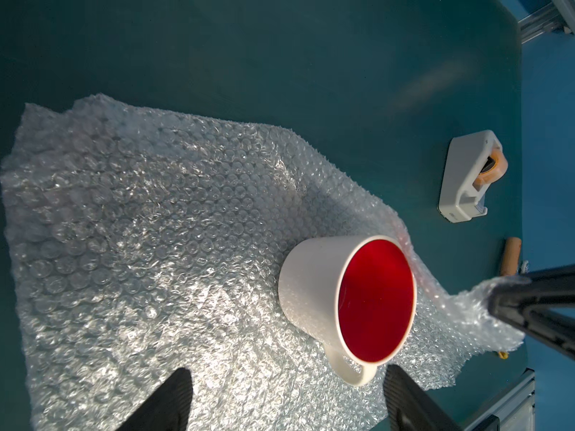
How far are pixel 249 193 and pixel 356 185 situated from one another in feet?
0.405

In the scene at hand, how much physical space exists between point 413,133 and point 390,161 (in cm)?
6.1

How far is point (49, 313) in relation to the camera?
13.7 centimetres

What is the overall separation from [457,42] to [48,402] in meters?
0.579

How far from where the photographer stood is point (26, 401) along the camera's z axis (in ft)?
0.433

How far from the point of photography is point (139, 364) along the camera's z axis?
15.7 cm

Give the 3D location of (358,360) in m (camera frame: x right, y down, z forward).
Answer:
(0.046, 0.087, 0.152)

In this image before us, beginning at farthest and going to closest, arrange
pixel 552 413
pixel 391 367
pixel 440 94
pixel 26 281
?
1. pixel 552 413
2. pixel 440 94
3. pixel 26 281
4. pixel 391 367

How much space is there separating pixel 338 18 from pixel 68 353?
34.3 cm

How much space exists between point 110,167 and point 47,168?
1.16 inches

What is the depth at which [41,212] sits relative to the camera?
0.138m

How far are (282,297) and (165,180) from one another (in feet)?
0.404

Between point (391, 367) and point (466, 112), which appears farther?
point (466, 112)

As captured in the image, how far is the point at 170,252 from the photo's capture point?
17.0 cm

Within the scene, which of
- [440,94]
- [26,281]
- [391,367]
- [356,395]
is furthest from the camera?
[440,94]

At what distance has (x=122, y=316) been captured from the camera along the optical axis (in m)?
0.154

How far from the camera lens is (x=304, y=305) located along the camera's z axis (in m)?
0.175

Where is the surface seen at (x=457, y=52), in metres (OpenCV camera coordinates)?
(0.260, -0.234, 0.374)

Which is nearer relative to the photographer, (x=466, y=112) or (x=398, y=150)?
(x=398, y=150)

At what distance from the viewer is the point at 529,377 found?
0.501 meters

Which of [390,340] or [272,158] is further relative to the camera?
[272,158]

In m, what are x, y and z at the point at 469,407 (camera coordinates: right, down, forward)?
(0.301, 0.297, 0.386)

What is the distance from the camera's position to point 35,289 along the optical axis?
135 mm
